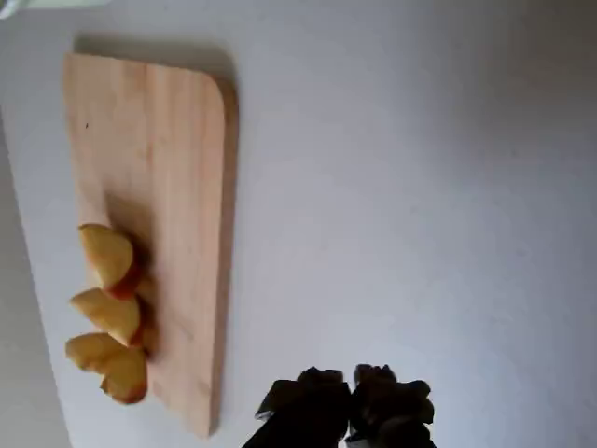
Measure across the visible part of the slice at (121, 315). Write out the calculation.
Actual span ≈ 4.2 cm
Opposite edges: (86, 291), (142, 330)
Span in pixels = √((142 - 86)² + (330 - 291)²) = 68 px
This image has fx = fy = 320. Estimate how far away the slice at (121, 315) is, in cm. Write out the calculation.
Depth = focal length · actual span / span in pixels = 320 · 4.2 / 68 = 19.8 cm
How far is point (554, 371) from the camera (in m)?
0.088
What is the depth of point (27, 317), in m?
0.409
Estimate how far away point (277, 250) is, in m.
0.136
